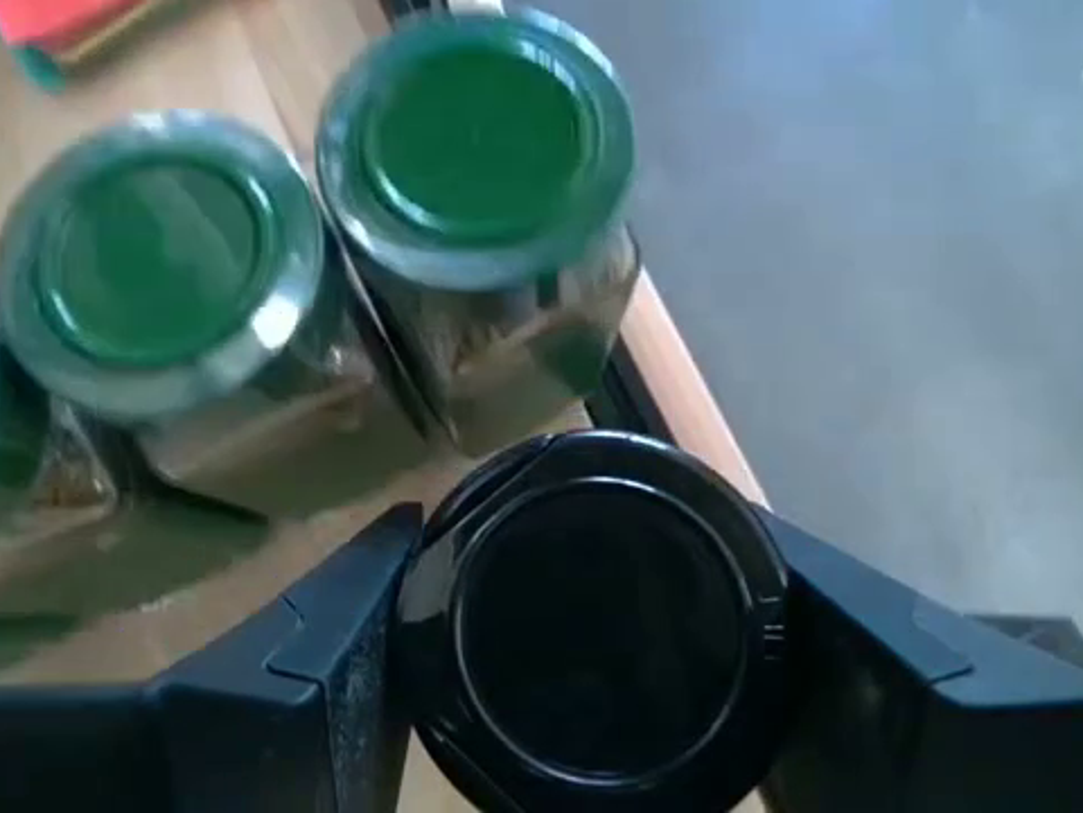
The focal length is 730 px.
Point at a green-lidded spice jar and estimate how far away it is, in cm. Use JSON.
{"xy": [186, 324], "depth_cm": 9.3}
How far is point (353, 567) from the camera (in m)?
0.083
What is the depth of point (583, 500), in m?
0.081
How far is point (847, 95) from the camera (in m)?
1.218
